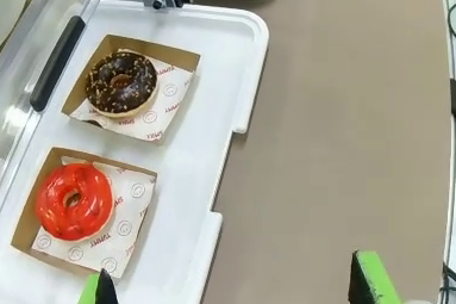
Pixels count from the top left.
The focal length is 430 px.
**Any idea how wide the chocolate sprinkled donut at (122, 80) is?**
3.6 inches

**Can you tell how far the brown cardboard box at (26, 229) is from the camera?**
18.7 inches

